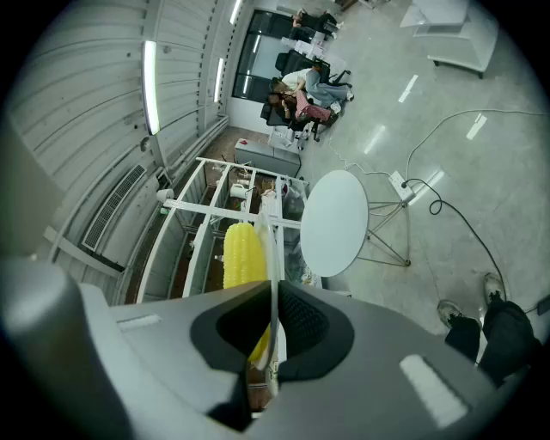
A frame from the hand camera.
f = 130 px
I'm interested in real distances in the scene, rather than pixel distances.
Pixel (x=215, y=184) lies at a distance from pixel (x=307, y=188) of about 5.7 feet.
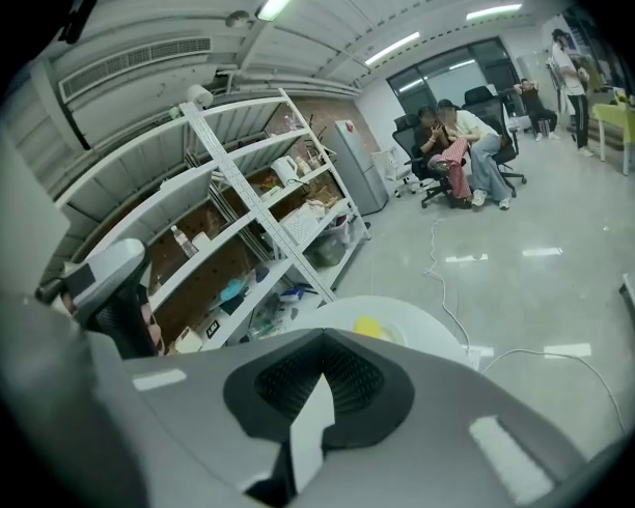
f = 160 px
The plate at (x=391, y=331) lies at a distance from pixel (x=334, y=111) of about 13.1 feet.
